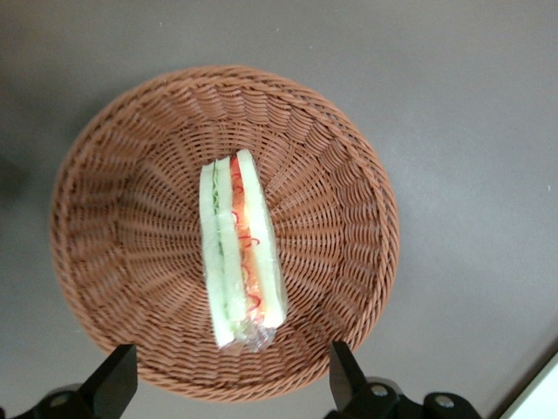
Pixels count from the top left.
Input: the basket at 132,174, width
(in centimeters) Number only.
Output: 28.6
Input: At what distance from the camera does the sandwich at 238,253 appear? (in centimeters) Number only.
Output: 23.6
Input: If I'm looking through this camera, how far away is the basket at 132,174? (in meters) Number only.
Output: 0.306
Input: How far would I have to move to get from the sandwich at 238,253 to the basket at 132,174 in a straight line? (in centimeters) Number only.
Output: 14.2
